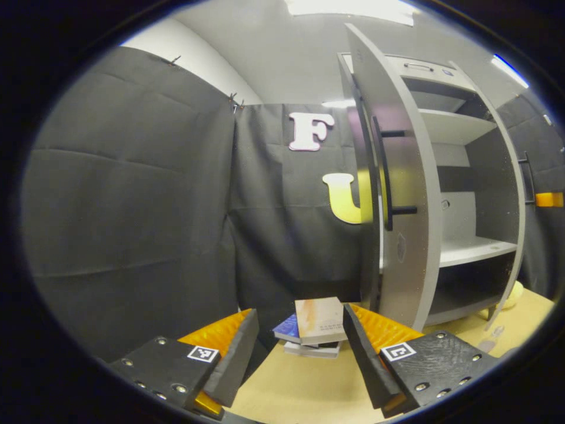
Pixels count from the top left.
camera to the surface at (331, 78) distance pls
About 201.6 cm from the camera.

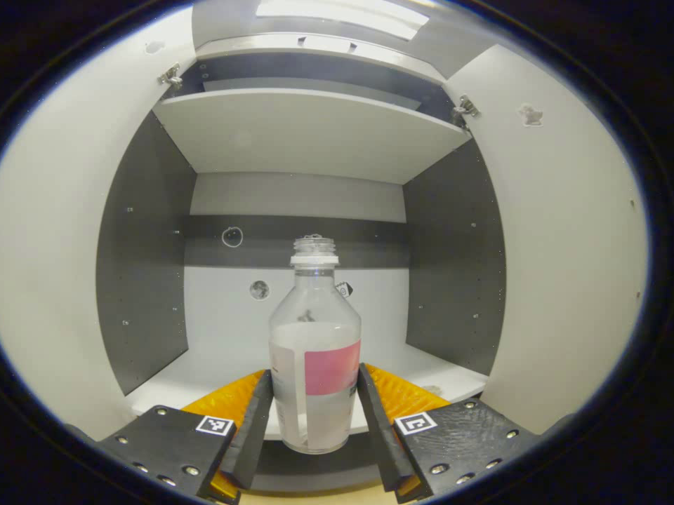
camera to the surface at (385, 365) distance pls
About 39.1 cm from the camera.

